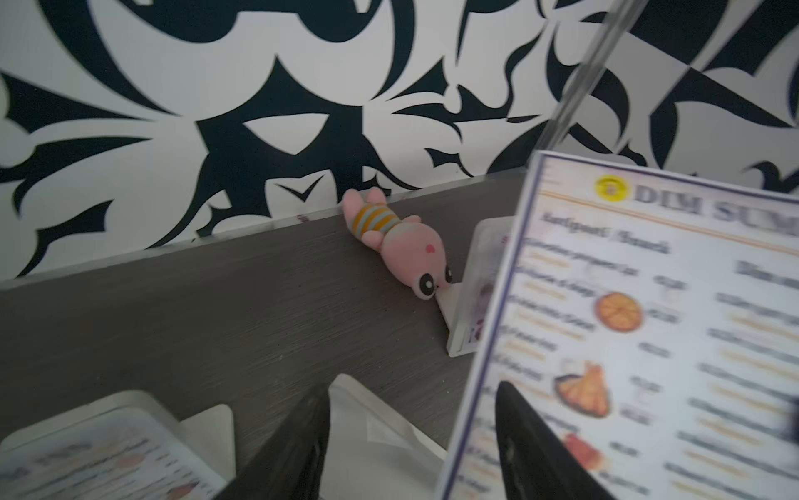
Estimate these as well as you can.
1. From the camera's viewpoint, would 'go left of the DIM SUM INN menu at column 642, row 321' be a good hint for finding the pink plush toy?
yes
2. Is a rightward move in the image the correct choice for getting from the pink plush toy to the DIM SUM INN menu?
yes
